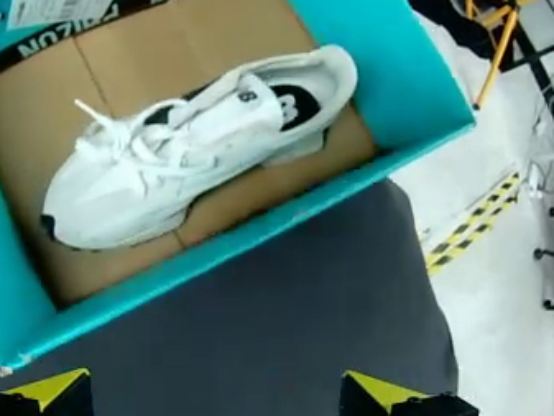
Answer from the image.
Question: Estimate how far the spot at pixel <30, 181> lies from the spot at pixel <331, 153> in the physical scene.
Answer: 31.4 cm

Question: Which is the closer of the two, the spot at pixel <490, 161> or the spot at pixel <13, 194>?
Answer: the spot at pixel <13, 194>

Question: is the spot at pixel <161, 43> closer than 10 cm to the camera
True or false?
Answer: false

